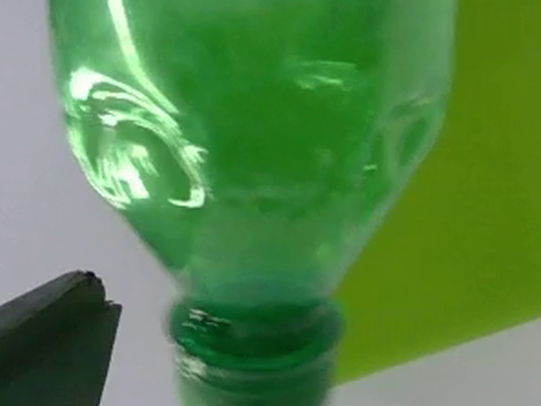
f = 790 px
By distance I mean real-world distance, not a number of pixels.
Prompt: If I drew a straight line from the spot at pixel (263, 223) to the spot at pixel (39, 57), how long would it be?
Response: 670 millimetres

Prompt: If you measured straight from the spot at pixel (489, 164) to the spot at pixel (510, 139) with a ruler, what would you get?
Response: 21 millimetres

Prompt: Determine whether the spot at pixel (476, 186) is positioned farther from the camera than the spot at pixel (263, 223).
Response: yes

